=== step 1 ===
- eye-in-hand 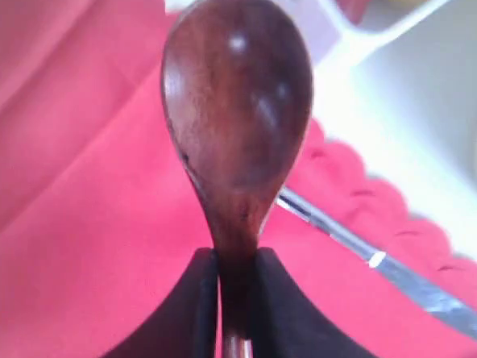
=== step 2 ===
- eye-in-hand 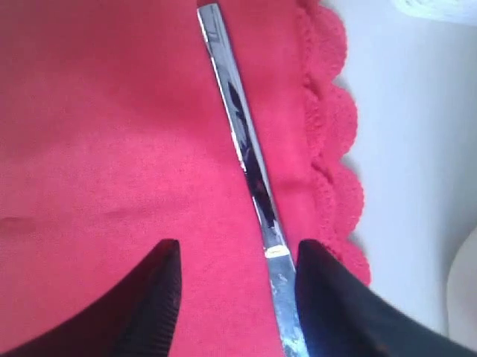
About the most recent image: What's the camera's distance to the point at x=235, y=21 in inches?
6.1
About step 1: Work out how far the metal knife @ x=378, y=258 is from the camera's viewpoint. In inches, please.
10.3
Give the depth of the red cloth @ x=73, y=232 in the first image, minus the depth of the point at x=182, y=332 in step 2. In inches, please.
3.1
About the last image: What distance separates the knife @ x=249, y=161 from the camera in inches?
6.4
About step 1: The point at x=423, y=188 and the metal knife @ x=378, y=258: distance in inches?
2.2
